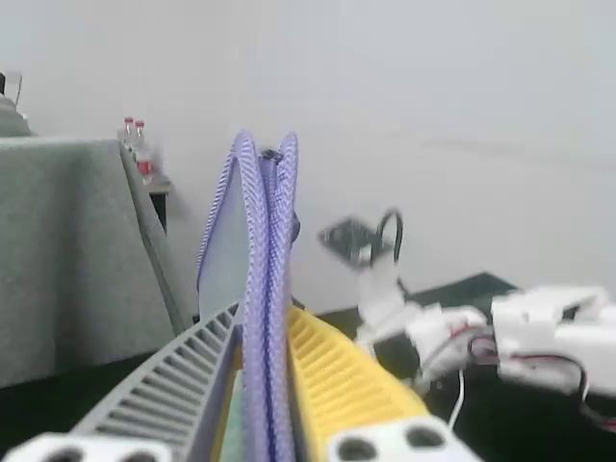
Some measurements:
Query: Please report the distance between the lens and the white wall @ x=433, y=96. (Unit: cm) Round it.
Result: I'd estimate 90cm.
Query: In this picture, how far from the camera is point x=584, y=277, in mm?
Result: Approximately 678mm.
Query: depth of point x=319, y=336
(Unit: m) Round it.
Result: Roughly 0.11m.
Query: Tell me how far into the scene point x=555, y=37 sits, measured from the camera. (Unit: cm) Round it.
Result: 69cm or so.
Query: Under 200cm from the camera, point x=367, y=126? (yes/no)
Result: yes
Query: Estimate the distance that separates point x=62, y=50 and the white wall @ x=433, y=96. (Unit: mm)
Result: My estimate is 1605mm.
